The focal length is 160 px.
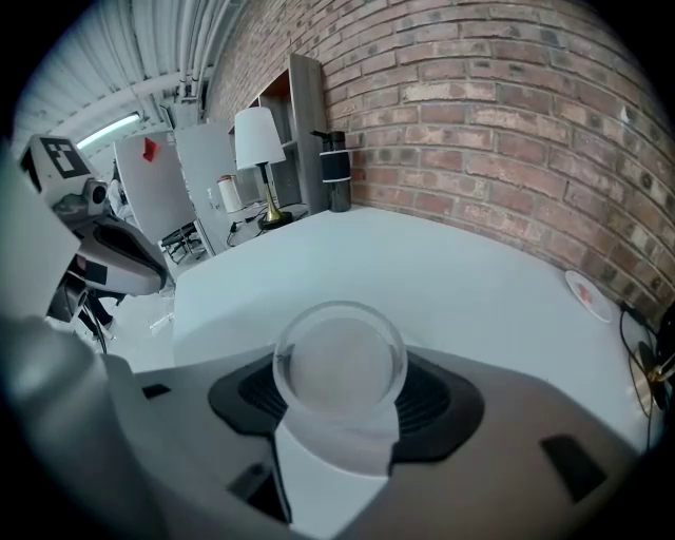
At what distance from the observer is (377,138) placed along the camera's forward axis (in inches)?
15.52

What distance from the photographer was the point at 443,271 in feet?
0.770

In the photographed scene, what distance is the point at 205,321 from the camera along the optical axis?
0.609ft

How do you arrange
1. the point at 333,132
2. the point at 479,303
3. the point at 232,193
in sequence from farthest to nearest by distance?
the point at 232,193
the point at 333,132
the point at 479,303

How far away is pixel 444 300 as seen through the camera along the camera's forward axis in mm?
189

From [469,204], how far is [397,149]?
0.247 meters

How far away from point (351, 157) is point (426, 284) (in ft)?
1.657

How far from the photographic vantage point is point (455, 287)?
0.670ft

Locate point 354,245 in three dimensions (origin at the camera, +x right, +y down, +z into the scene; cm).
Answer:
(2.8, -5.2, 32.2)

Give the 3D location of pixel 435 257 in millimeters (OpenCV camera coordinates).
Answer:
(171, -23, 267)

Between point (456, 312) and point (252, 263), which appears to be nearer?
point (456, 312)

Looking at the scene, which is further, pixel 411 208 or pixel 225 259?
pixel 411 208

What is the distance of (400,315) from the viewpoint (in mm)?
179

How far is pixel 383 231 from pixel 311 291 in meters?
0.237

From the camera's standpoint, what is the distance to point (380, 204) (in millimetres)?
510

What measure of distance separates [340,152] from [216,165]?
1.416m

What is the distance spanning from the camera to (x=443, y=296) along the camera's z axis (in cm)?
19.3

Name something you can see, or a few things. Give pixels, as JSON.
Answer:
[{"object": "cup", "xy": [341, 357]}]
